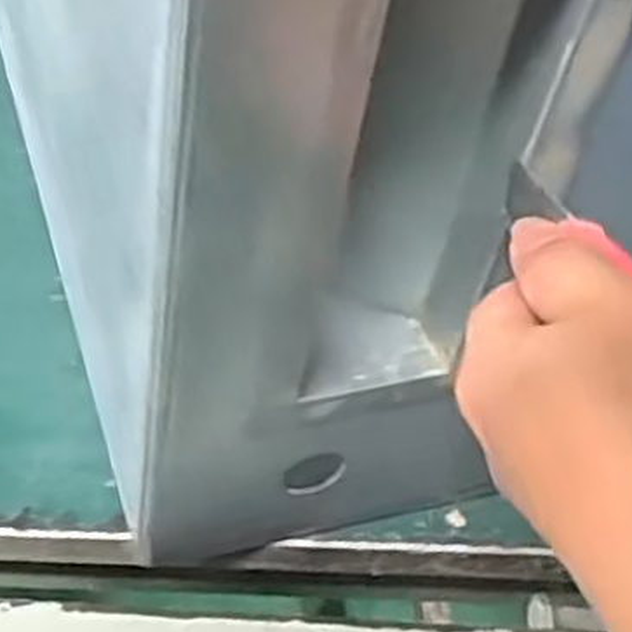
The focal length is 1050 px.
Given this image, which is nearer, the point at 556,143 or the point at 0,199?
the point at 556,143

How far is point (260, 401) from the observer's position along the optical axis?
30.8 cm

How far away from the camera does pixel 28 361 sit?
1.364 feet

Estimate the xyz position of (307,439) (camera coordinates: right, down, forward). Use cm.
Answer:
(-0.3, 3.9, 33.1)

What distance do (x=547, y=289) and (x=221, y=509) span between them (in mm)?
152

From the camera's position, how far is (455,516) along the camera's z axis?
0.394m

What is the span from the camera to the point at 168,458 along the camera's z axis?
0.312 meters

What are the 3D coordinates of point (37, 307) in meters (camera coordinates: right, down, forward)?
(-0.117, -0.004, 0.434)

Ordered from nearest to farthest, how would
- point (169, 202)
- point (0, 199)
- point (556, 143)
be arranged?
point (169, 202) < point (556, 143) < point (0, 199)

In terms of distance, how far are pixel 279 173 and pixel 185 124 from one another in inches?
1.08

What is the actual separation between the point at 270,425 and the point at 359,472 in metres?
0.051

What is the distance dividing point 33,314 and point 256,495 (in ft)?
0.470

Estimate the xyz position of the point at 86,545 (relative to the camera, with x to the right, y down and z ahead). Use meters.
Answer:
(-0.081, 0.081, 0.369)

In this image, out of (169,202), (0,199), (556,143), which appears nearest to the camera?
(169,202)

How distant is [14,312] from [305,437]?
0.163 m

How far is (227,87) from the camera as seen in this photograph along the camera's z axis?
0.724 feet

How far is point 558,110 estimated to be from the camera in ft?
0.858

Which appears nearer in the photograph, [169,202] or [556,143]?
[169,202]

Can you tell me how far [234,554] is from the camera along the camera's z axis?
14.69 inches

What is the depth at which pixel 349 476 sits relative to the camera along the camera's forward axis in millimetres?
358

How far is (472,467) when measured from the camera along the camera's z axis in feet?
1.270

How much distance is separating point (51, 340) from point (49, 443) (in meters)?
0.051
